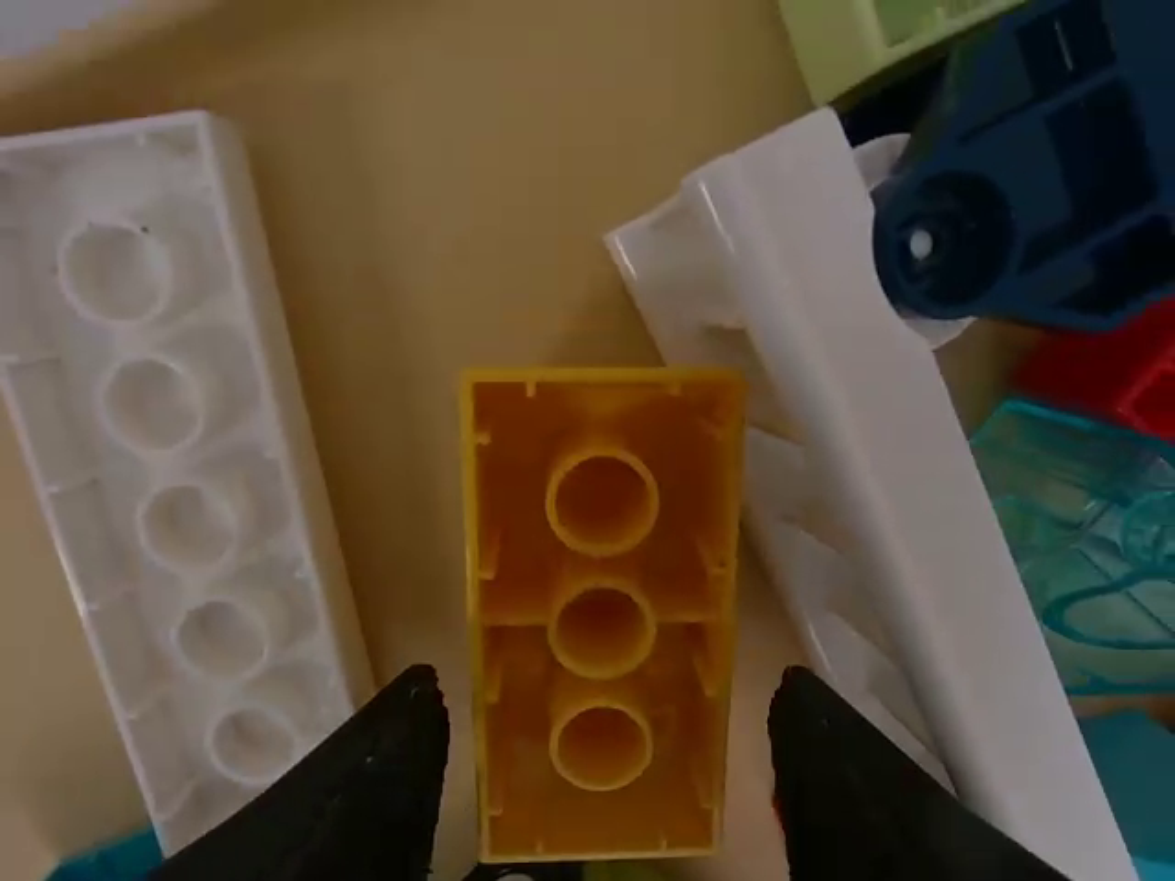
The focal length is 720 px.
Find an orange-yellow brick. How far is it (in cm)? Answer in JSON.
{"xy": [603, 634], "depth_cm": 8.7}
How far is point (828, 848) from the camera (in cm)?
7.6
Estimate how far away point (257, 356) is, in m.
0.088
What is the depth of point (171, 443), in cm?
9.1
